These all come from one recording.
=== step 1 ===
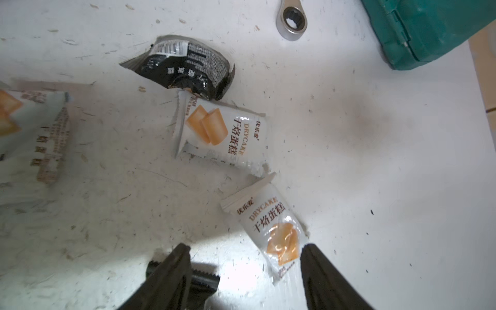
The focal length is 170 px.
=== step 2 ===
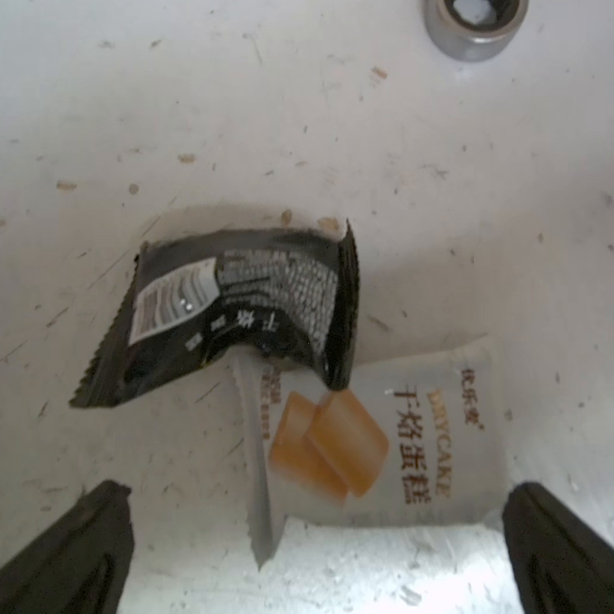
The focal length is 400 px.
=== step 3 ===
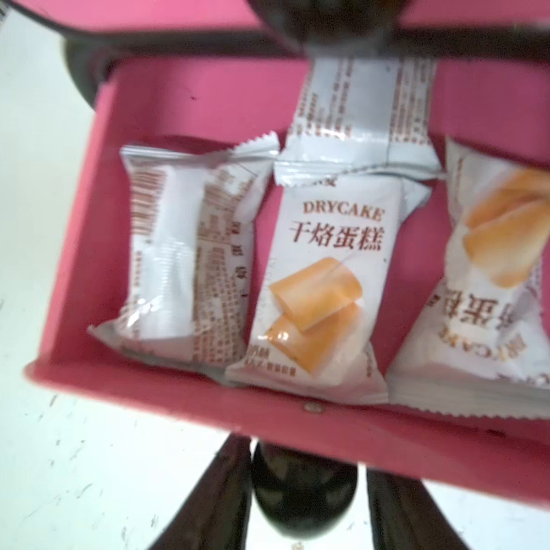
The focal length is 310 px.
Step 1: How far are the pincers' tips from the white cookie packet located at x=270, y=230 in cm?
approx. 4.9 centimetres
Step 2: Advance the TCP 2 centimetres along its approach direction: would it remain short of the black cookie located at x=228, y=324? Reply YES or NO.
YES
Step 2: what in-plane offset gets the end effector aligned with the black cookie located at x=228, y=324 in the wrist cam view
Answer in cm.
left: 2.6 centimetres, then up: 2.7 centimetres
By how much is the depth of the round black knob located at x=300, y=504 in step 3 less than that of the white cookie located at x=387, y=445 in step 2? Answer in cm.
3.9 centimetres
